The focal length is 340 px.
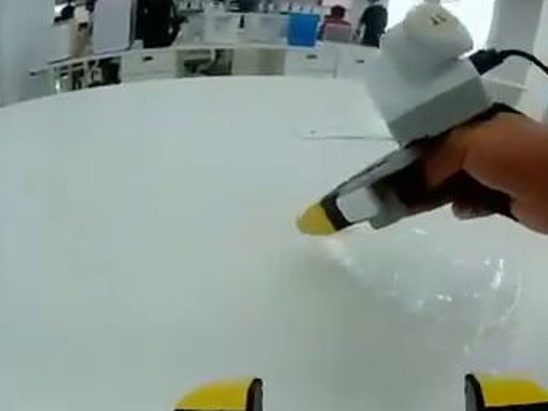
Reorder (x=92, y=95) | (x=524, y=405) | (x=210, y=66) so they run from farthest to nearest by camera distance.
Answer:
1. (x=210, y=66)
2. (x=92, y=95)
3. (x=524, y=405)

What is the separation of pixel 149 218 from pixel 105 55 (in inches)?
79.97

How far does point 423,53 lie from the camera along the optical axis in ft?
0.545

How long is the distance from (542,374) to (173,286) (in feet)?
1.037

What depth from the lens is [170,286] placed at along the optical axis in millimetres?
278

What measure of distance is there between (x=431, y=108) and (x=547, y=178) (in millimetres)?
79

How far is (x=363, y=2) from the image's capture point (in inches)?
219.96

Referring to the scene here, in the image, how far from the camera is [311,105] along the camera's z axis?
31.79 inches

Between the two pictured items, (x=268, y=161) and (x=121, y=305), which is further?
(x=268, y=161)

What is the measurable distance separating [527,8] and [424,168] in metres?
4.733

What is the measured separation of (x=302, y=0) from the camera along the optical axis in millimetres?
5533

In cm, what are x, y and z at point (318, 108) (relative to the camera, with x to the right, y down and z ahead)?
(9.8, -22.9, 78.1)

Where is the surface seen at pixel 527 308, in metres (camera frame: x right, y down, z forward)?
(0.237, 0.099, 0.247)

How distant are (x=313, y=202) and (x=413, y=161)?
214 mm

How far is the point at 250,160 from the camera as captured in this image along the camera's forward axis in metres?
0.501

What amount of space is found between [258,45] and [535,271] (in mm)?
2292

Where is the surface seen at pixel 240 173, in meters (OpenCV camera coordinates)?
(-0.046, -0.043, 0.463)

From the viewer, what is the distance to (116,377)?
0.198 metres

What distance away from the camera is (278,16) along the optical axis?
2257 millimetres

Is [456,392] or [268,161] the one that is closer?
[456,392]

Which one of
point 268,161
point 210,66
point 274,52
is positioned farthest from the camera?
point 210,66

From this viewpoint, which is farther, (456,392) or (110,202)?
(110,202)

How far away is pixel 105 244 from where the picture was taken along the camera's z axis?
0.321 meters
